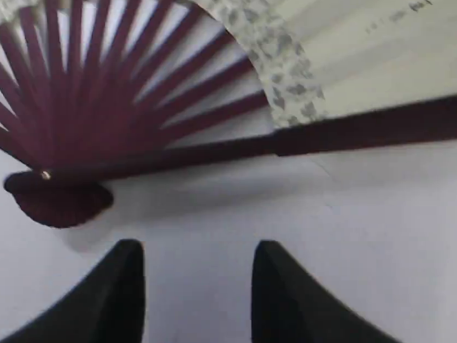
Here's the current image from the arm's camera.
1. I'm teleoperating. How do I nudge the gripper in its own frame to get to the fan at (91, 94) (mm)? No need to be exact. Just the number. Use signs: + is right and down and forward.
-57, -10, 162
